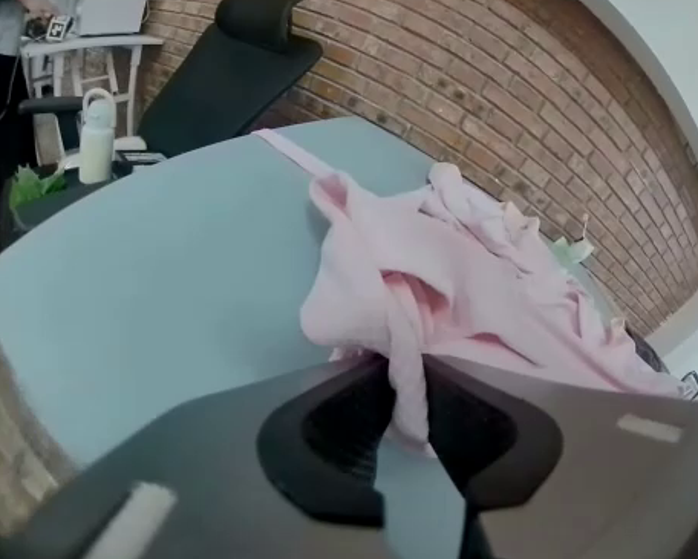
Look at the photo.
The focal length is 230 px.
Q1. Can you tell how far the spot at <495, 40> is from the camera?
A1. 339 mm

Q2. Would you say the spot at <580, 95> lies more than 260 mm from where the camera is? Answer yes or no.
A2. Yes

Q3. closest to cam between the spot at <573, 230> and the spot at <242, 161>?
A3. The spot at <242, 161>

Q4. Camera-to-spot at <213, 129> range?
A4. 464 mm

Q5. Determine whether the spot at <461, 118> is positioned at a distance of less than 300 mm from the camera. Answer yes or no.
A5. No

Q6. Tell me if the spot at <204, 130> is beyond 1000 mm from the camera. Answer yes or no.
A6. No

